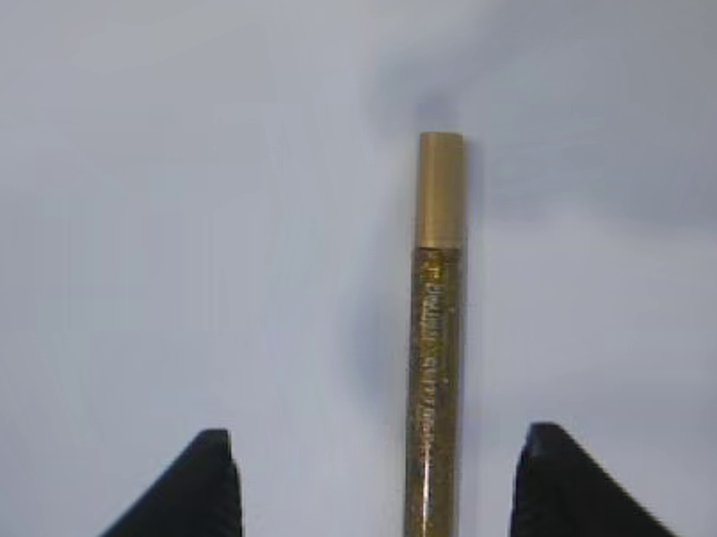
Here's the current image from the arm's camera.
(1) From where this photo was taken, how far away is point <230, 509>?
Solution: 10.9 centimeters
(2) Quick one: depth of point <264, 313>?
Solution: 26.9 centimeters
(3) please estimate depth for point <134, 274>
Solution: 27.5 centimeters
